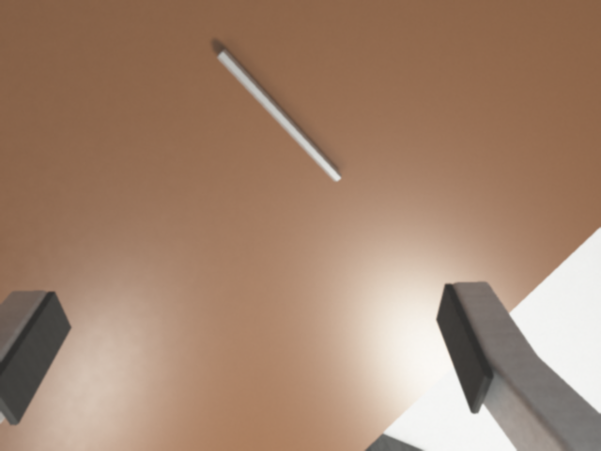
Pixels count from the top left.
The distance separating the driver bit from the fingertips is 86 millimeters.
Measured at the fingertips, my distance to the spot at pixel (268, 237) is 87 millimeters.
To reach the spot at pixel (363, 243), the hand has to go right.
